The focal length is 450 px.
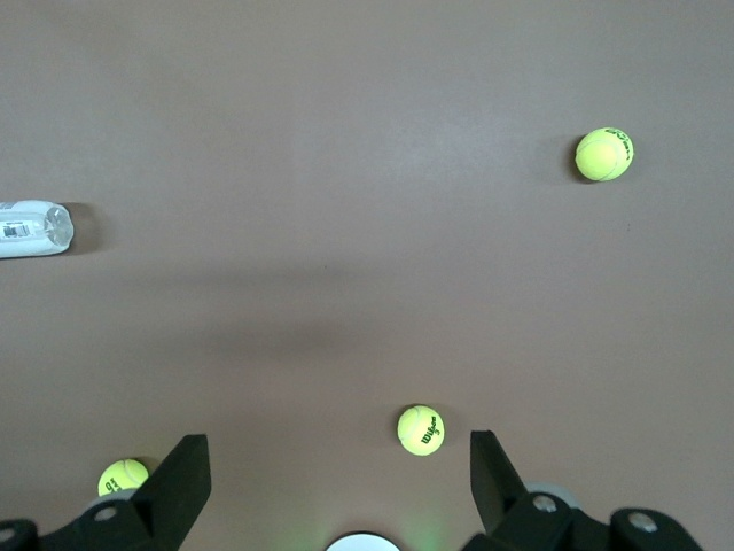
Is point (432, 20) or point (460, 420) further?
point (460, 420)

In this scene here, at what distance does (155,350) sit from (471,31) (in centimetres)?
63.6

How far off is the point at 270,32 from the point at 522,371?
0.591 meters

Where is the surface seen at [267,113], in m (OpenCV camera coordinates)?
(-0.138, -0.222, 0.598)

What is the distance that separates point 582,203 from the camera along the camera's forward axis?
2.012ft

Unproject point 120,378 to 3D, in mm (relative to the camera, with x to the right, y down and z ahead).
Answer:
(-384, 156, 679)

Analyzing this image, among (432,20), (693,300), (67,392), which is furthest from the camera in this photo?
(67,392)

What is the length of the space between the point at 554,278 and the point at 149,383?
0.627m

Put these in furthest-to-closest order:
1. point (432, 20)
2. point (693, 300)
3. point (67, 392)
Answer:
point (67, 392) → point (693, 300) → point (432, 20)

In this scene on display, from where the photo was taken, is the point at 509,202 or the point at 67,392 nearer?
the point at 509,202

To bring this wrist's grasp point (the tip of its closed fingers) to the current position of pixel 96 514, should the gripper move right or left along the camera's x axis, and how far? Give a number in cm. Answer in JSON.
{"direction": "left", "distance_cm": 5.3}

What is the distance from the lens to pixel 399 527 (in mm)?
720

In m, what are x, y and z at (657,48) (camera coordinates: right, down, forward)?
(0.374, -0.297, 0.572)

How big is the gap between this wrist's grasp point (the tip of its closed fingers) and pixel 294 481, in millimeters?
616

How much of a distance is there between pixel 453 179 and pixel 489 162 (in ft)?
0.174

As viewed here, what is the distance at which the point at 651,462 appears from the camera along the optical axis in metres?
0.687

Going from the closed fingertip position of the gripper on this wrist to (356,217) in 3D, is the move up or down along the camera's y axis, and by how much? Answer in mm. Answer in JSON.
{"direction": "up", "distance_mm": 143}

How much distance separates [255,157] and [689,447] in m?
0.783

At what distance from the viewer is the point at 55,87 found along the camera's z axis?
23.53 inches

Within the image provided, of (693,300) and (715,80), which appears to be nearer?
(715,80)

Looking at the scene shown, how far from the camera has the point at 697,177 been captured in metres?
0.602

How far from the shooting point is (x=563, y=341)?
652mm

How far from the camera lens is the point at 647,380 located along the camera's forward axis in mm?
661

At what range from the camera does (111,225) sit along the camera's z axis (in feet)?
2.080

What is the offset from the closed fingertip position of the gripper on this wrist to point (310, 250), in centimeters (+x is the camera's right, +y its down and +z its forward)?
(-7.4, -9.7, 47.1)

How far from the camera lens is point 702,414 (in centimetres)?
66.9

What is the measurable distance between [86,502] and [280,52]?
765mm
